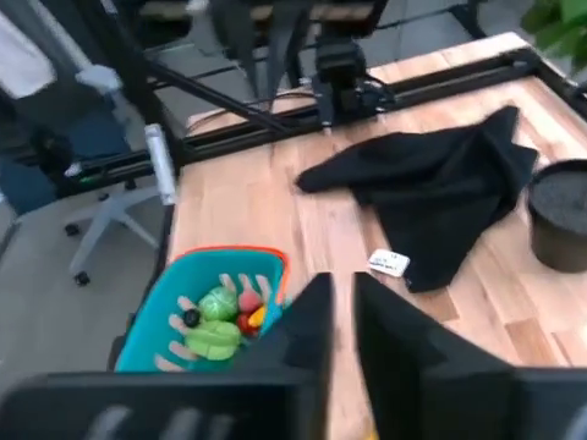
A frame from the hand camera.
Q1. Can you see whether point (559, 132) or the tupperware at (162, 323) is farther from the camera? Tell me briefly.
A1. Point (559, 132) is further.

